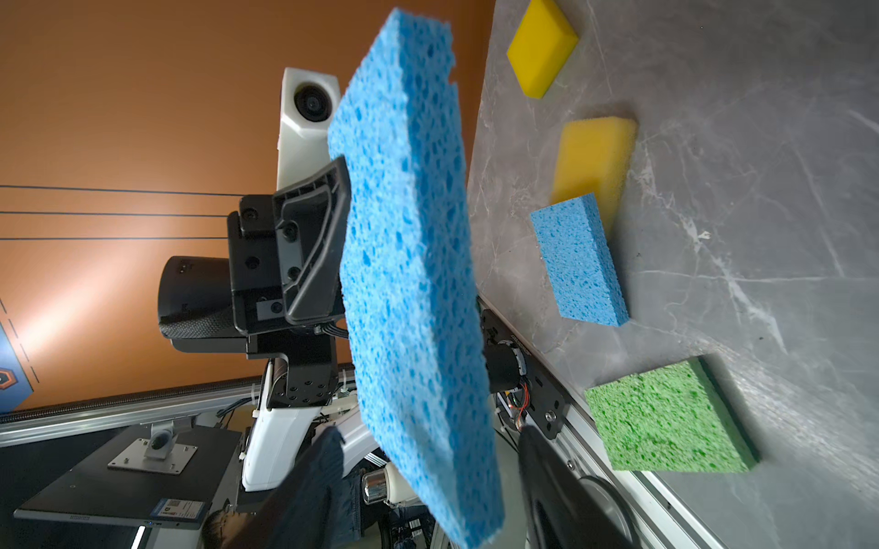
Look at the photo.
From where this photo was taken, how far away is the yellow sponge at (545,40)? 13.9 inches
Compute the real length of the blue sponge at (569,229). 4.8 inches
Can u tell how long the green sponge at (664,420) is 4.5 inches
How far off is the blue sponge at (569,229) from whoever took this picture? 12.0 inches
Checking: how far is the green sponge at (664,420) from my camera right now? 10.0 inches
